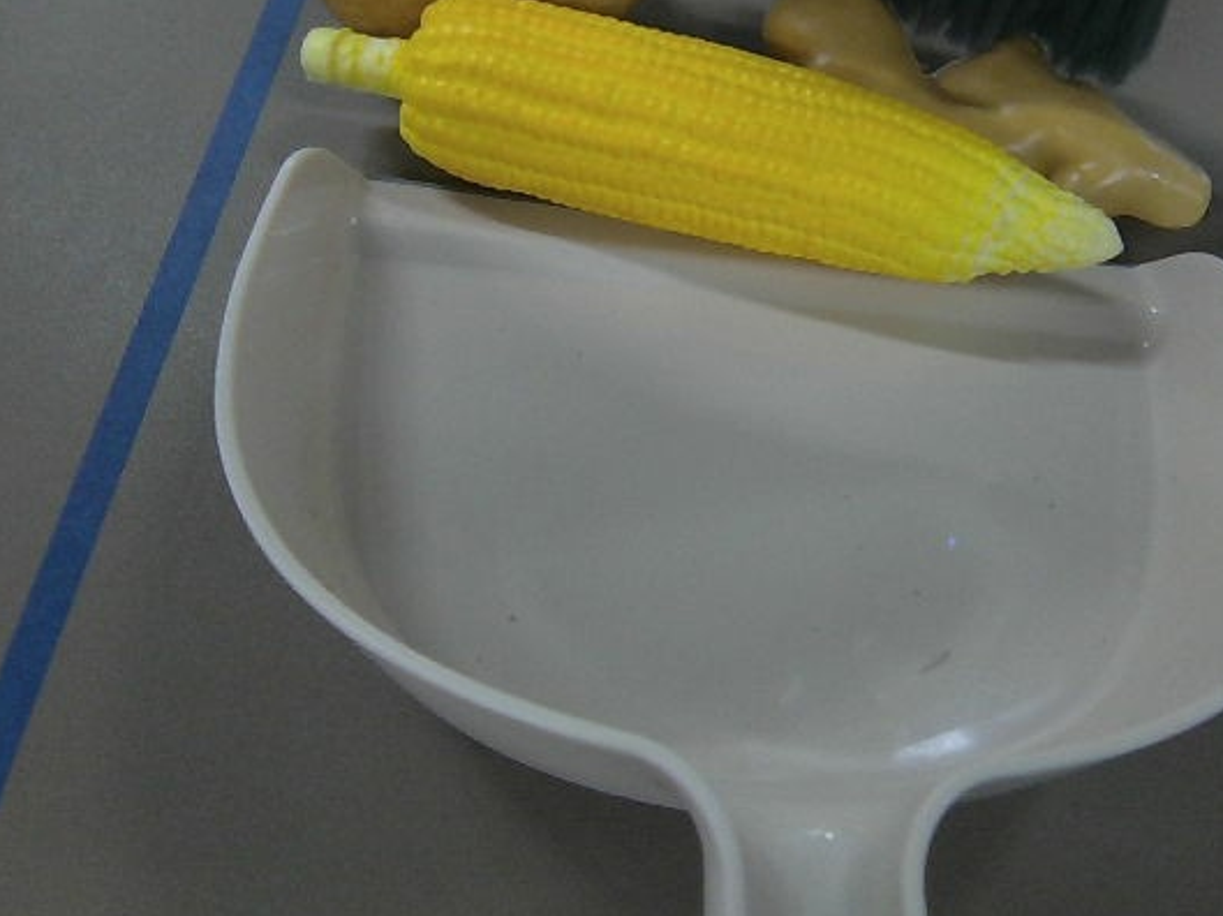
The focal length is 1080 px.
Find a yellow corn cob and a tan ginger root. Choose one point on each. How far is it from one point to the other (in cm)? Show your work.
Yellow corn cob: pixel (618, 119), depth ≈ 25.1 cm
Tan ginger root: pixel (828, 21), depth ≈ 26.6 cm
Offset across the image ≈ 5.8 cm
Depth offset = 26.6 - 25.1 = 1.5 cm
Straight-line distance = √(offset across the image² + depth offset²) = √(5.8² + 1.5²) = 6.0 cm
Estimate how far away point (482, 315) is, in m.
0.267
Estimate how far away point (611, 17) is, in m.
0.273
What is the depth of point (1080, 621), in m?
0.249
